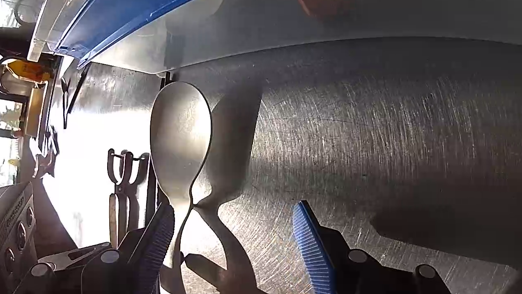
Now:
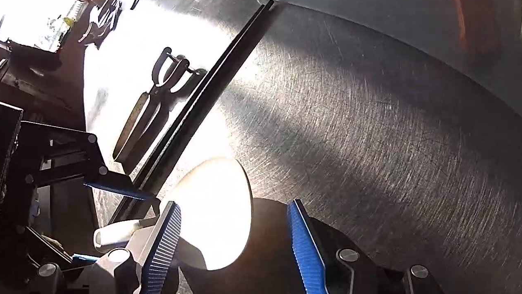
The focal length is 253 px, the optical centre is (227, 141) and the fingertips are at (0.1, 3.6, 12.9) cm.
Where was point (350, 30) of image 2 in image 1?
[232, 62]
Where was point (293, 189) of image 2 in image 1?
[251, 203]
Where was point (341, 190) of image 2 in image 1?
[283, 183]
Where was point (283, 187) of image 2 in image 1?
[244, 205]
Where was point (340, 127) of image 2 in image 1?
[258, 139]
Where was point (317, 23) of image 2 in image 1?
[207, 71]
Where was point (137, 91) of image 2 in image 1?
[105, 197]
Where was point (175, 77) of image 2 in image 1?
[128, 170]
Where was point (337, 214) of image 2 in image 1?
[291, 201]
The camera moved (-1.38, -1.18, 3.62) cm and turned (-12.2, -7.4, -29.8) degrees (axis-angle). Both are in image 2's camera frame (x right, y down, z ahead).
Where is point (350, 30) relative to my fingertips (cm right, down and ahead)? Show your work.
Match in image 1: (232, 62)
Lens distortion: too large to triangulate
Depth by eye ~ 14.3 cm
Right of the camera ~ 8.2 cm
Down from the camera ~ -7.4 cm
Offset = (right, down, depth) - fingertips = (8.2, -7.4, 14.3) - (0.1, 3.6, 12.9) = (8.1, -11.0, 1.4) cm
Is that point where the fingertips would close? no
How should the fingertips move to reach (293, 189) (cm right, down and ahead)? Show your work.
Match in image 1: (251, 203)
Lens distortion: too large to triangulate
Depth by eye ~ 14.2 cm
Right of the camera = (x - centre x) * depth / focal length = (293 - 227) * 14.2 / 253 = 3.7 cm
Down from the camera = (y - centre y) * depth / focal length = (189 - 141) * 14.2 / 253 = 2.7 cm
Offset = (right, down, depth) - fingertips = (3.7, 2.7, 14.2) - (0.1, 3.6, 12.9) = (3.6, -0.9, 1.3) cm
Is that point where the fingertips would close? maybe
